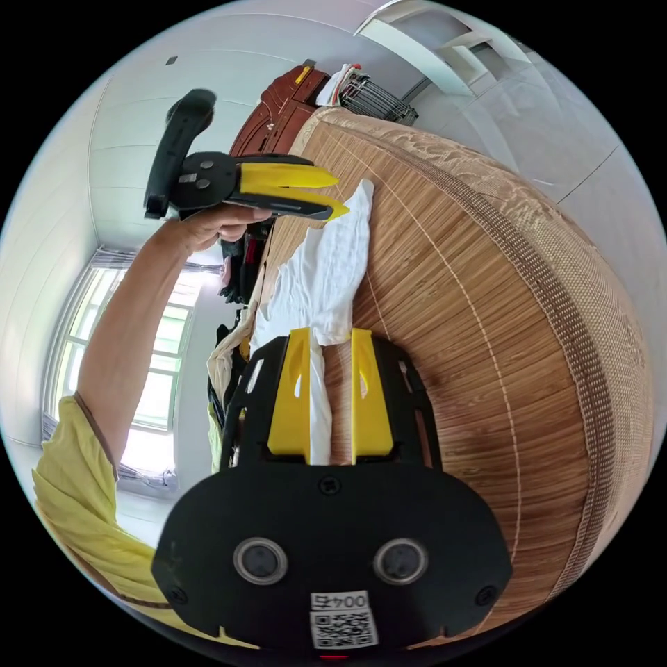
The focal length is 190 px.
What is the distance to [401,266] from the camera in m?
0.14

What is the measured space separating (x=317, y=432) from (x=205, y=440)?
2040 millimetres

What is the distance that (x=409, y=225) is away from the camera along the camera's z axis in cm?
13.3

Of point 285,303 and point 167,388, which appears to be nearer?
point 285,303

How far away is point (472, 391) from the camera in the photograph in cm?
8.0

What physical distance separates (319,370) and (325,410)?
0.04 metres

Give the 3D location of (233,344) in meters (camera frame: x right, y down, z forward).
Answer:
(-0.522, 0.029, 0.907)

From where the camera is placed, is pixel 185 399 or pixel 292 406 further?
pixel 185 399

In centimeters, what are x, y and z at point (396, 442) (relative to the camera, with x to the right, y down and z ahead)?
(2.1, 3.7, 6.1)

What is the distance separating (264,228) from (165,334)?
166.7 centimetres

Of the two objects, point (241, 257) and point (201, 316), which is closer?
point (241, 257)

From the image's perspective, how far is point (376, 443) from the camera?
2.42 inches

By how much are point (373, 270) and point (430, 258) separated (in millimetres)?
61

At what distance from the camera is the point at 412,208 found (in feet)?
0.43

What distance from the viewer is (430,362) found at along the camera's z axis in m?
0.10

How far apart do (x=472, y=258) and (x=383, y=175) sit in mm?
168

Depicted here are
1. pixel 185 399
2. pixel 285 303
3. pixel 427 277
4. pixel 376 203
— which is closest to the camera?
pixel 427 277

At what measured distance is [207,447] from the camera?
1.48m

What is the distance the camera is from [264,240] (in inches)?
56.31

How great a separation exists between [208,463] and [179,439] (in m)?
0.36

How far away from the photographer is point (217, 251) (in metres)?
2.22

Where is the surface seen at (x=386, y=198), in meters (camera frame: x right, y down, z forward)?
(0.051, -0.143, 0.163)

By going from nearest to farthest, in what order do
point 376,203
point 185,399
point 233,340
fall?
point 376,203, point 233,340, point 185,399
